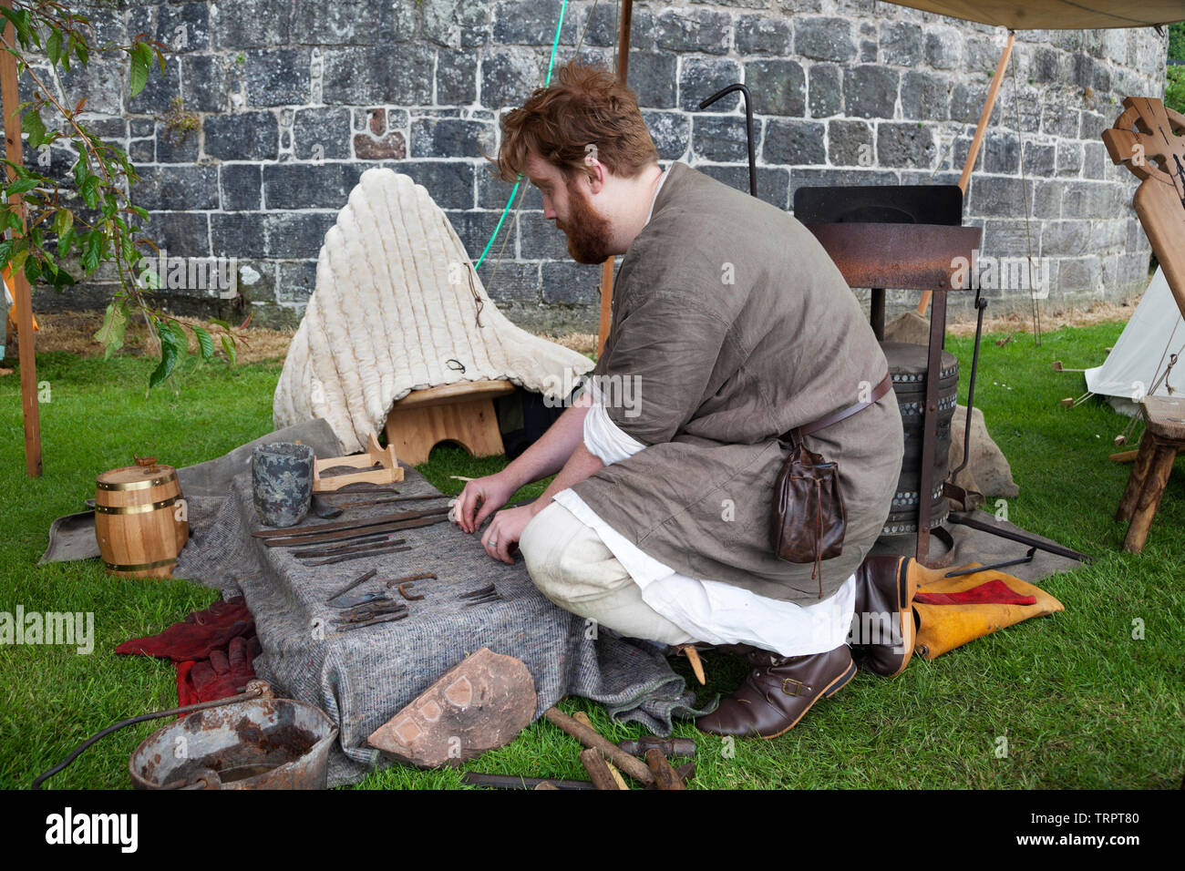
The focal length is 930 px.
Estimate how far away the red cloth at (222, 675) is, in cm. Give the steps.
Edge pixels: (177, 686), (256, 654)
True size across the line of sight ≈ 25.9 cm
Size in the image = sqrt((256 - 177)^2 + (686 - 654)^2) = 85 px
Depth = focal length * true size / size in the image = 930 * 25.9 / 85 = 283.4 cm
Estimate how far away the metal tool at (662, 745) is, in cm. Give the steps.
Edge pixels: (618, 745), (695, 748)
True size across the line of sight ≈ 20.8 cm
Size in the image = sqrt((695 - 618)^2 + (748 - 745)^2) = 77 px
Depth = focal length * true size / size in the image = 930 * 20.8 / 77 = 251.2 cm
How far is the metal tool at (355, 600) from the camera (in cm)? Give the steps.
Edge pixels: (331, 605), (385, 594)
True size across the line of sight ≈ 16.2 cm
Size in the image = sqrt((385 - 331)^2 + (605 - 594)^2) = 55 px
Depth = focal length * true size / size in the image = 930 * 16.2 / 55 = 273.9 cm
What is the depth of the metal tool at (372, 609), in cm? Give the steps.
Edge pixels: (337, 620), (405, 605)
True size across the line of sight ≈ 19.8 cm
Size in the image = sqrt((405 - 337)^2 + (620 - 605)^2) = 70 px
Depth = focal length * true size / size in the image = 930 * 19.8 / 70 = 263.1 cm
